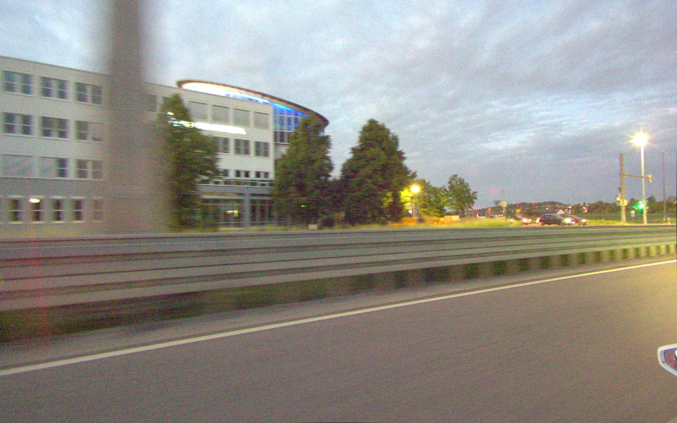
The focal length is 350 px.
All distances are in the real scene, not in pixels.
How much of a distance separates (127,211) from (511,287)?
22.8ft

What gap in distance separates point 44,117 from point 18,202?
805cm

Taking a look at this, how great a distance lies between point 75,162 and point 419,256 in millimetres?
39042

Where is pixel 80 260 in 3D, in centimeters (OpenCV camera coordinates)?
(-297, 51, 396)

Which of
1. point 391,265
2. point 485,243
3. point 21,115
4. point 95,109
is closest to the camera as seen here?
point 95,109

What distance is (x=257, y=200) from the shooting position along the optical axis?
41.4 m

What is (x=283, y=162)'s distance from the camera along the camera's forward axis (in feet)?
118

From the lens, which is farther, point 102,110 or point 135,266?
point 102,110

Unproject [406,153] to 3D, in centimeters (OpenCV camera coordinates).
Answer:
(753, -669, 4007)

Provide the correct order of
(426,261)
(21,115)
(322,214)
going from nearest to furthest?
(426,261) < (21,115) < (322,214)

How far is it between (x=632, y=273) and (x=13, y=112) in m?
44.7

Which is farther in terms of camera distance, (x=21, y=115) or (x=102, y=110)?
(x=21, y=115)

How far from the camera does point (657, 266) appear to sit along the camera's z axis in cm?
1001

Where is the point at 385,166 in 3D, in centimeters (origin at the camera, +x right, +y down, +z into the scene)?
(460, -468, 3568)

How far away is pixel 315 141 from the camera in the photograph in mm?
36156

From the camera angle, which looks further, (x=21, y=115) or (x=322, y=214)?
(x=322, y=214)

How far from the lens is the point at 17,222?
90.7 feet

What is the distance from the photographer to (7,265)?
3627mm

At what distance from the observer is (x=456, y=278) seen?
7478 mm

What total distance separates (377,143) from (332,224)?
10203mm

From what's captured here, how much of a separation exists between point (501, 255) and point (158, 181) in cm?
710

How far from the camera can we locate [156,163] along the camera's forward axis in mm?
5163

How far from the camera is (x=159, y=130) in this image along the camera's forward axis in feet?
17.0
